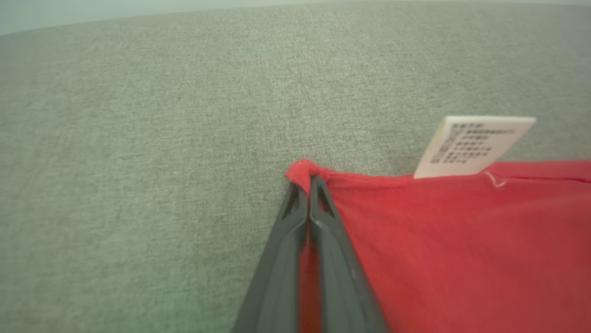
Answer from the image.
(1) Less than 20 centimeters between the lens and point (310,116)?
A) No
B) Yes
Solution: B
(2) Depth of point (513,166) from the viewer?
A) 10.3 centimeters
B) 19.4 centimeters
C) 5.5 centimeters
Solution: A
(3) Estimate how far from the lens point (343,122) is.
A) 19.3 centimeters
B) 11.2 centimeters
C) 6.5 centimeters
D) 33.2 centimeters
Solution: B
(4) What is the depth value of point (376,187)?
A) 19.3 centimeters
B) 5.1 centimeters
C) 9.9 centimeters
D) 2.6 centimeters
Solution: C
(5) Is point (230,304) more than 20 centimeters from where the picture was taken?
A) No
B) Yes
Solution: A
